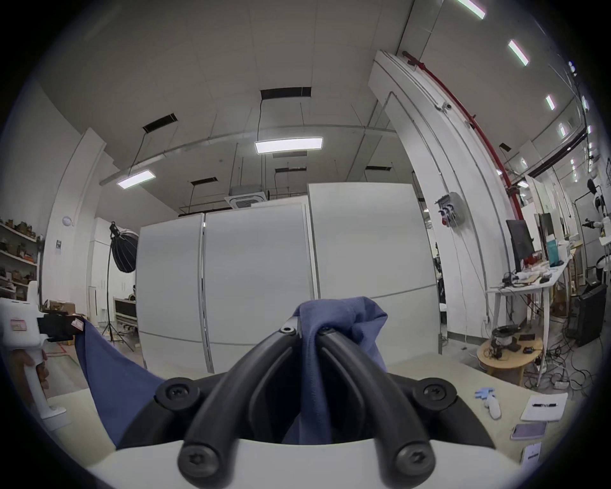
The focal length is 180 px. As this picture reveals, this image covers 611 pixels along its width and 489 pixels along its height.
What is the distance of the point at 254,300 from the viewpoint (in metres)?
1.433

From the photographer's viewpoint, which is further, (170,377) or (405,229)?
(405,229)

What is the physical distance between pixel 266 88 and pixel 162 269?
173.07 inches

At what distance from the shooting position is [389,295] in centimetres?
144.1

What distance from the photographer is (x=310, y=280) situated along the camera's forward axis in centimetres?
147.7

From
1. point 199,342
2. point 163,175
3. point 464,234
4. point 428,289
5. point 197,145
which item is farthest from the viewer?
point 163,175

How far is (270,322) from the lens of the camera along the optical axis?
1.389 meters

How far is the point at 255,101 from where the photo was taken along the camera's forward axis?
3.517m

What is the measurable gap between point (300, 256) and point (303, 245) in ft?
0.334

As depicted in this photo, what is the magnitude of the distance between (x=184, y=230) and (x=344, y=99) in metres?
4.773

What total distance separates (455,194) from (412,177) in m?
7.090

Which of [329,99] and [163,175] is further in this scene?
[163,175]

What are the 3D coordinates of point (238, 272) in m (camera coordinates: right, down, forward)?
(-0.582, 0.242, 1.489)

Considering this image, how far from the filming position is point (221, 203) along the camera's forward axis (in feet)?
24.893

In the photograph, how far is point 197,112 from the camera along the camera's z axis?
3.372m

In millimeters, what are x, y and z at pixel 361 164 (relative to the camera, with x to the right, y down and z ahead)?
(2077, -3009, 6146)

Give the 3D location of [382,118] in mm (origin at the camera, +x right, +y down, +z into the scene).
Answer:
(2001, -3259, 3657)

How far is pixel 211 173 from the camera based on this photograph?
6190 mm

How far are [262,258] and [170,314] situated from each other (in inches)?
43.65

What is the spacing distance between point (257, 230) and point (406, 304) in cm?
151.5

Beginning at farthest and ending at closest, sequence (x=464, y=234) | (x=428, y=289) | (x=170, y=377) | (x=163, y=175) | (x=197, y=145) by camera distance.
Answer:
(x=163, y=175), (x=197, y=145), (x=464, y=234), (x=428, y=289), (x=170, y=377)

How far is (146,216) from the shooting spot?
625.7 centimetres

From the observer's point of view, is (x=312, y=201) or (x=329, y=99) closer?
(x=312, y=201)
